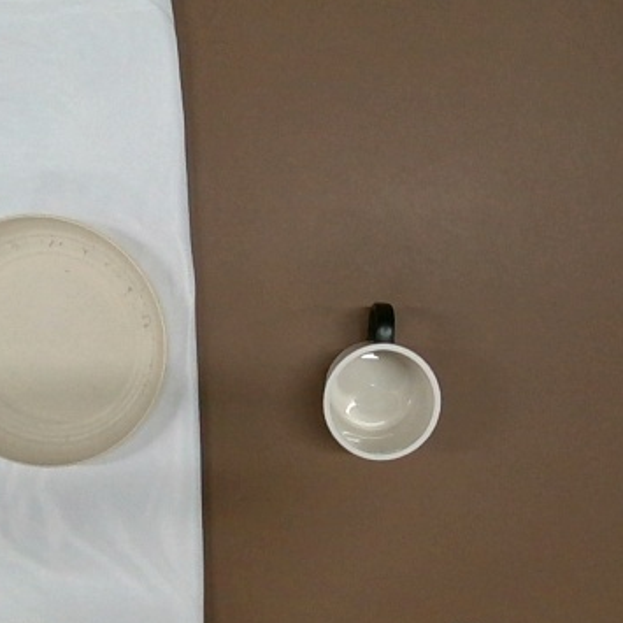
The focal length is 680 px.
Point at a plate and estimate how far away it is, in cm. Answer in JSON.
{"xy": [41, 325], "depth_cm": 61.9}
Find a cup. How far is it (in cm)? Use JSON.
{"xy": [381, 386], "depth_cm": 62.8}
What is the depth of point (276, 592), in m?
0.67
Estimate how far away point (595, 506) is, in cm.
64.9
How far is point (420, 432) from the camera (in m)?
0.58
